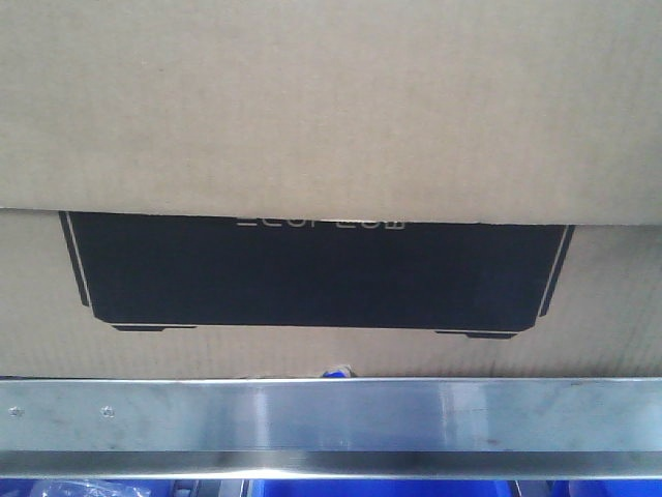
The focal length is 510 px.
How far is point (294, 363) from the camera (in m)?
0.300
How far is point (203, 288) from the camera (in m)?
0.271
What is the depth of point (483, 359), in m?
0.300
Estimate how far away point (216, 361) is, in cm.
29.8
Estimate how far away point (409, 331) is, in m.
0.289
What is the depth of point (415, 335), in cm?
29.1
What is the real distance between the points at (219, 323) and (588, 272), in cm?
20.1
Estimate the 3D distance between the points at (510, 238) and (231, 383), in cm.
17.9
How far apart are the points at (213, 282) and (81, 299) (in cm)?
7.3
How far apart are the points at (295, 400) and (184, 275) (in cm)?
10.6
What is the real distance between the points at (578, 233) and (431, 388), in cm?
12.2
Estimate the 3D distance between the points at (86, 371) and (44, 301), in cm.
5.3
